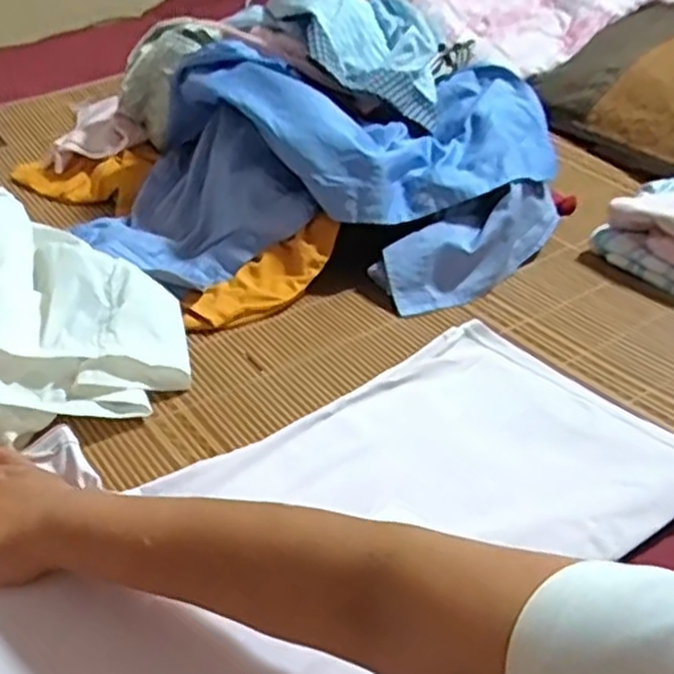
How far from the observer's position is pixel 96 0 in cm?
149.9

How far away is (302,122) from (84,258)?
9.86 inches

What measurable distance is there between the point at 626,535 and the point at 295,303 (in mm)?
374

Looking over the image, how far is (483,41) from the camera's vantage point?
4.095ft

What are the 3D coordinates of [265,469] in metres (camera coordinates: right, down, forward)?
(-0.056, 0.103, 0.559)

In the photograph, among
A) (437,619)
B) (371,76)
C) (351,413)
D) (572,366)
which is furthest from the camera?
(371,76)

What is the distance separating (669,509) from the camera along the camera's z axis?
0.553 meters

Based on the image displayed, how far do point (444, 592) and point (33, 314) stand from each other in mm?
475

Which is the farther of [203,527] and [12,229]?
[12,229]

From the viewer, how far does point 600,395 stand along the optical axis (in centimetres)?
67.3

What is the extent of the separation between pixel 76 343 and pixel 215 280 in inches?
7.34

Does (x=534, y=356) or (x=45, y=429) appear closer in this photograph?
(x=45, y=429)

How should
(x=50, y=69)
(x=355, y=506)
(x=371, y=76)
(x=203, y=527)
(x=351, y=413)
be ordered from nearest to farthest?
(x=203, y=527) < (x=355, y=506) < (x=351, y=413) < (x=371, y=76) < (x=50, y=69)

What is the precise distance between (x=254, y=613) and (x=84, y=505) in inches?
5.37

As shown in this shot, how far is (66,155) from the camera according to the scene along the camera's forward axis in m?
0.927

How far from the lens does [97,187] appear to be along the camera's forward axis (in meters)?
0.901

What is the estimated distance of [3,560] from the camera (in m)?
0.442

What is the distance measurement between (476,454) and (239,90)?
16.67 inches

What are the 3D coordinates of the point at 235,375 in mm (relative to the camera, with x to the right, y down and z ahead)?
(-94, 37, 669)

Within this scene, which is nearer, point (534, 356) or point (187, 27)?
point (534, 356)

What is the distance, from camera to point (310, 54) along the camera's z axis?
0.837m

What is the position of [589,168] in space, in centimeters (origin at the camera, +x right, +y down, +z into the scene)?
(30.5, -19.5, 103.4)

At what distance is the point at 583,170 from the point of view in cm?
103.1
